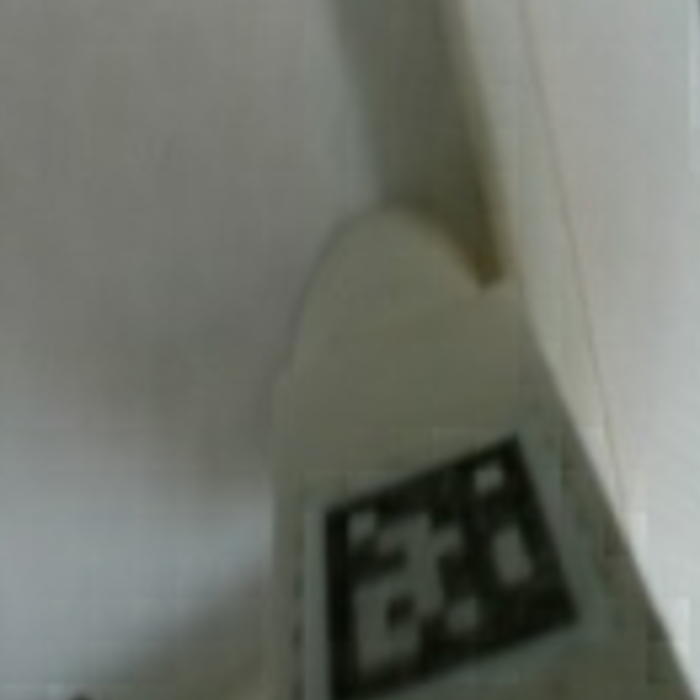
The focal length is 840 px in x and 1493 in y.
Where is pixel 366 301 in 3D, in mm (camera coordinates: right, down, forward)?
(2, -4, 119)

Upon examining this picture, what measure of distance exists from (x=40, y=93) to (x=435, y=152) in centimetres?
5.7

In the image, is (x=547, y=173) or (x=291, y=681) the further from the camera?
(x=547, y=173)

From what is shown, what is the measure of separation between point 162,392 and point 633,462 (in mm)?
71

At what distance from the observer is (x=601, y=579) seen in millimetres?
72

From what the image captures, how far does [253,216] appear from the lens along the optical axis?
0.128m

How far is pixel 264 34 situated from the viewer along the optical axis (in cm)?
12.3

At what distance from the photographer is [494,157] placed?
103 millimetres

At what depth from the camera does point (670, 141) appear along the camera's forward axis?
0.338 ft

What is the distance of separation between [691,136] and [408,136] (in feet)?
0.137

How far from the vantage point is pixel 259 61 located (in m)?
0.124

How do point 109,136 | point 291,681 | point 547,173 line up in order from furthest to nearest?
point 109,136
point 547,173
point 291,681

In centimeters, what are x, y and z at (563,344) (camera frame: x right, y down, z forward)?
(2.8, 0.0, 10.7)

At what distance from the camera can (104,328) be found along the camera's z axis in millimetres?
131

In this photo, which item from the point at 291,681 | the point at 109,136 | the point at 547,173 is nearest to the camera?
the point at 291,681

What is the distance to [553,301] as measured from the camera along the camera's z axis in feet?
0.348

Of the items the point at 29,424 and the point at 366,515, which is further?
the point at 29,424

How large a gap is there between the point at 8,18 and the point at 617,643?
9.6cm

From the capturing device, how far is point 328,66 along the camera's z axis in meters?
0.125

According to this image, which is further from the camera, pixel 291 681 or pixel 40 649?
pixel 40 649

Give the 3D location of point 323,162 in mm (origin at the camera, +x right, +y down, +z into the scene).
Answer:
(-4, -16, 127)

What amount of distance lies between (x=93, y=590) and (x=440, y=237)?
0.065m
